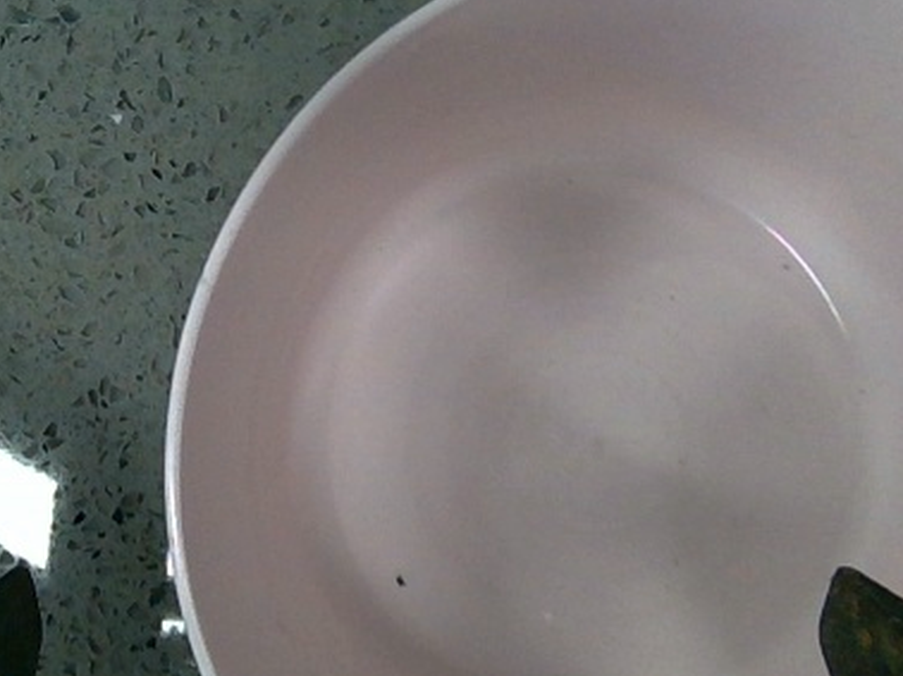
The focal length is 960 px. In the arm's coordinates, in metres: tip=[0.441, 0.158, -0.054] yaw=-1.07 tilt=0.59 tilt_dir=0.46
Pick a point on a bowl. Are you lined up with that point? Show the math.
Bowl: pixel (655, 295)
Where the gripper would land: (378, 548)
Error right in the image ≈ 0.042 m
Error up in the image ≈ 0.039 m
Image right, in the arm's axes = (cos(yaw), sin(yaw)) = (cos(-1.07), sin(-1.07)) = (0.480, -0.877)
Image up, in the arm's axes = (-sin(yaw), cos(yaw)) = (0.877, 0.480)
Move = error right × image right + error up × image up = 0.042 × (0.480, -0.877) + 0.039 × (0.877, 0.480) = (0.054, -0.018) m
New position = tip + move = (0.441, 0.158) + (0.054, -0.018) = (0.495, 0.140) m
Length of the move = √(0.054² + (-0.018)²) = 0.057 m
Lined up (within 0.02 m)? 0.057 ≥ 0.02, so no
